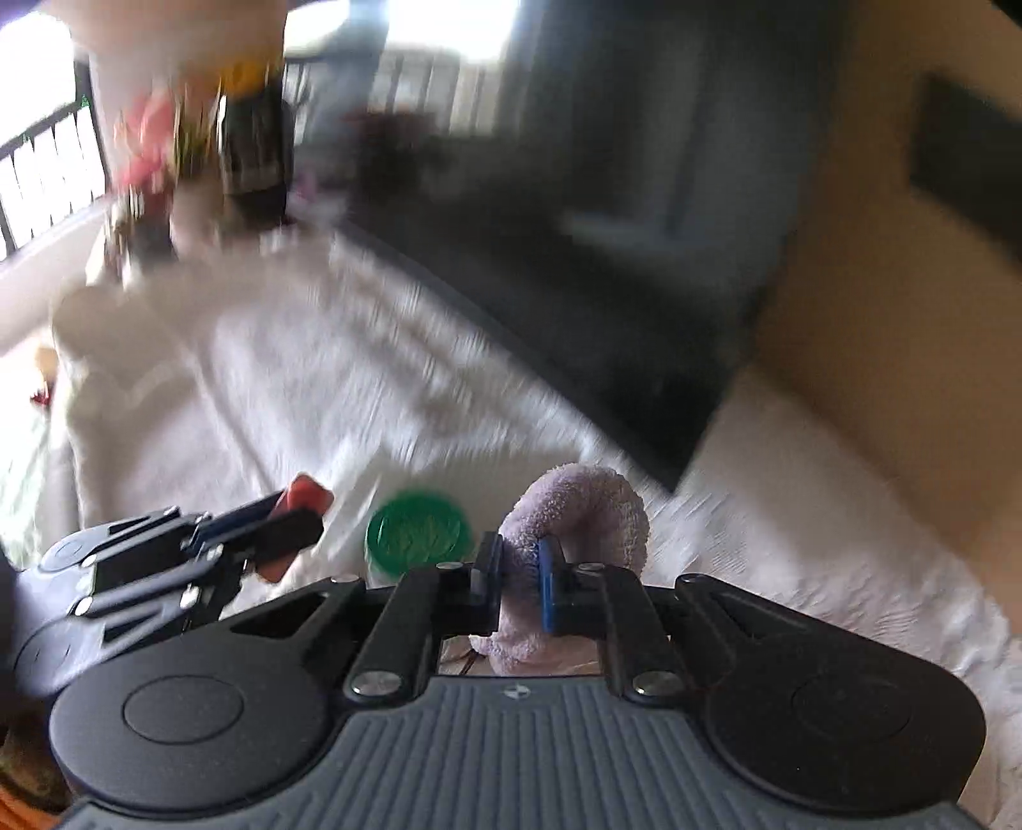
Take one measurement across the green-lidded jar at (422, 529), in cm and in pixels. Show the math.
True size ≈ 7.0 cm
Endpoints: (363, 548), (466, 516)
Size in the image = √((466 − 363)² + (548 − 516)²) = 108 px
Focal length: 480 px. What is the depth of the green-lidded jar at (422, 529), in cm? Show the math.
Distance = focal length × true size ÷ size in the image = 480 × 7.0 ÷ 108 = 31.1 cm
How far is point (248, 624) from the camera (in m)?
0.067
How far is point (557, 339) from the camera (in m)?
0.340
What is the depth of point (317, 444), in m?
0.403
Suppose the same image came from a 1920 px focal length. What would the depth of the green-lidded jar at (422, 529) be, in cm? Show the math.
Distance = focal length × true size ÷ size in the image = 1920 × 7.0 ÷ 108 = 124.4 cm
